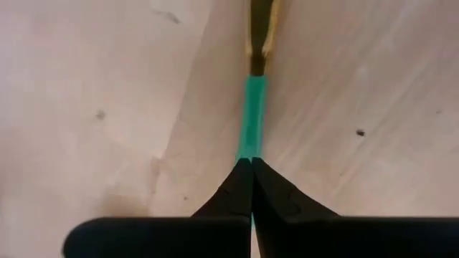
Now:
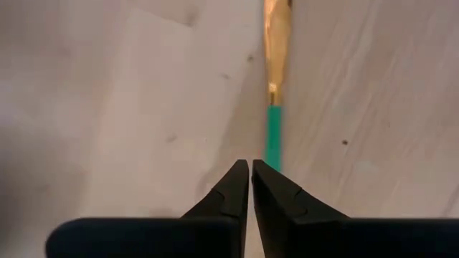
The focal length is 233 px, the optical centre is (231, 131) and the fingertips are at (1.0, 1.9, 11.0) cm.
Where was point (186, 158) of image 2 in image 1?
[128, 142]
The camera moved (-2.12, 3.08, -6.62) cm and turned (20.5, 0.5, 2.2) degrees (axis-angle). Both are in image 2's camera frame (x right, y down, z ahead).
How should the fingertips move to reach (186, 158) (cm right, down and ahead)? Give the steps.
Match in image 1: (128, 142)
Lens distortion: small
With the camera's turn undone = (128, 142) rotated by (-20.5, -0.5, -2.2) degrees = (118, 236)
Disparity in y = 236 - 158 = 78 px
Pixels from centre = 236 - 131 = 105 px
Depth = (focal length · move down - pixels from centre · move ahead) / disparity = (233 · 3.08 - 105 · (-6.62)) / 78 = (717.64 - (-695.1)) / 78 = 1412.74 / 78 = 18.1 cm
Right of the camera = (x - centre x) · depth / focal length = (186 - 231) · 18.1 / 233 = -3.5 cm
Down from the camera = (y - centre y) · depth / focal length = (158 - 131) · 18.1 / 233 = 2.1 cm
Offset = (right, down, depth) - fingertips = (-3.5, 2.1, 18.1) - (1.0, 1.9, 11.0) = (-4.5, 0.2, 7.1) cm
If I closed now, would that point be between the fingertips? no
